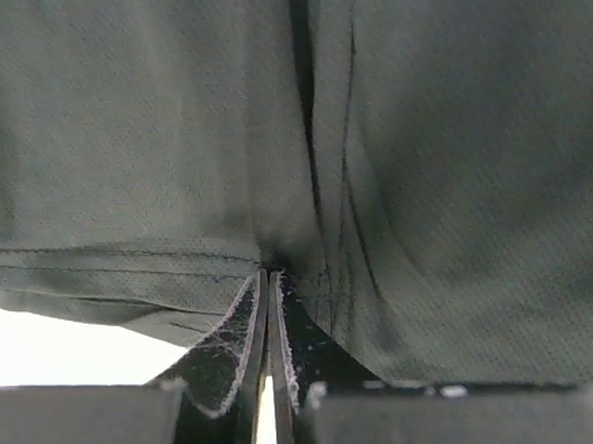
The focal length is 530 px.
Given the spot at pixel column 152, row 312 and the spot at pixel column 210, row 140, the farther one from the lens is the spot at pixel column 152, row 312.
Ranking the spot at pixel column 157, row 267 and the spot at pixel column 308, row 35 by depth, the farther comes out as the spot at pixel column 157, row 267.
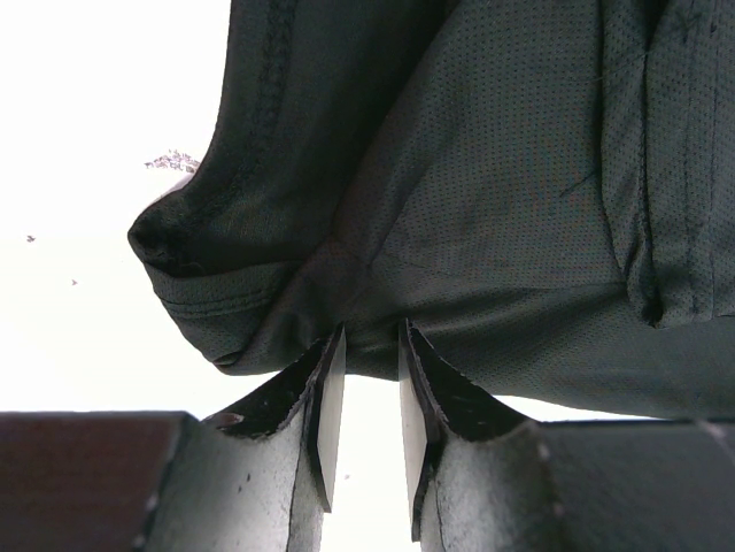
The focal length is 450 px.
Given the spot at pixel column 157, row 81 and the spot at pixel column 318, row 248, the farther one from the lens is the spot at pixel column 318, row 248.
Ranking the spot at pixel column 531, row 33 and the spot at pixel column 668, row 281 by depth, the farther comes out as the spot at pixel column 668, row 281.
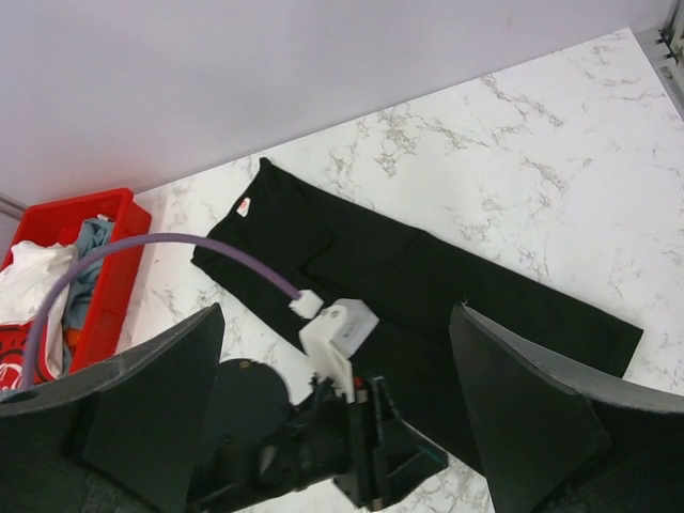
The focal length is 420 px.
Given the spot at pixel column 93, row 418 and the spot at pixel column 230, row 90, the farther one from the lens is the spot at pixel column 230, row 90.
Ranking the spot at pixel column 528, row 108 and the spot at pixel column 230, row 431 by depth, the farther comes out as the spot at pixel column 528, row 108.
